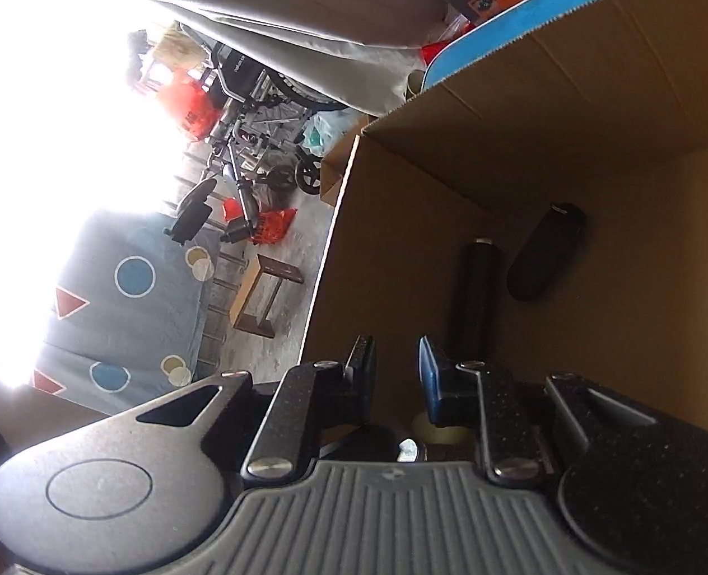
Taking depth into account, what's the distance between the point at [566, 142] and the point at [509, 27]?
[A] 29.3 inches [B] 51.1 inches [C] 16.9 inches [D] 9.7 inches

[D] 9.7 inches

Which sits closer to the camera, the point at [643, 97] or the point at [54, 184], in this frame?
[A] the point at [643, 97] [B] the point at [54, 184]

[A] the point at [643, 97]

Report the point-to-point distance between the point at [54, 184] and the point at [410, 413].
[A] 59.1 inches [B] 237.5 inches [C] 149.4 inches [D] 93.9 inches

[D] 93.9 inches

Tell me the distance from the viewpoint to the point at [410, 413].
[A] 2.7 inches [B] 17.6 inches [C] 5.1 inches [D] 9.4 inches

[D] 9.4 inches

